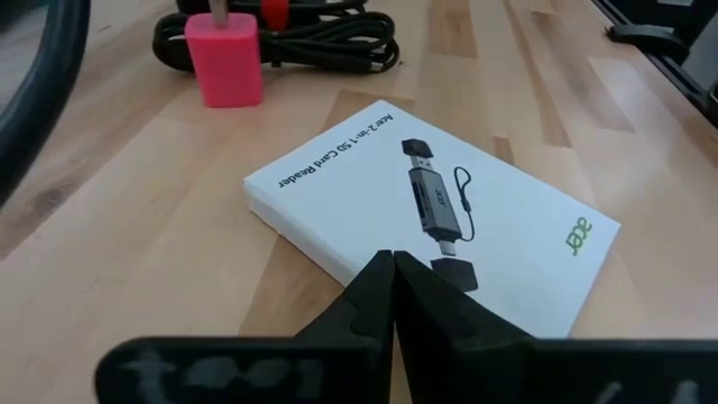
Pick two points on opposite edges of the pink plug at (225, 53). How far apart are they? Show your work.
Real size ≈ 3.3 cm
Opposite edges: (191, 56), (258, 51)
Size in the image = √((258 − 191)² + (56 − 51)²) = 67 px
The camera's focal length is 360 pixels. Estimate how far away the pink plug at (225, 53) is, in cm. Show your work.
Distance = focal length × real size ÷ size in the image = 360 × 3.3 ÷ 67 = 17.7 cm
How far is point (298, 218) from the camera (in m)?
0.137
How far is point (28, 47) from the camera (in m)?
0.228
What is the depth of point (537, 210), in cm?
15.2
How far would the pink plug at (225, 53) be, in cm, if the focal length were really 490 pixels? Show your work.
Distance = focal length × real size ÷ size in the image = 490 × 3.3 ÷ 67 = 24.1 cm
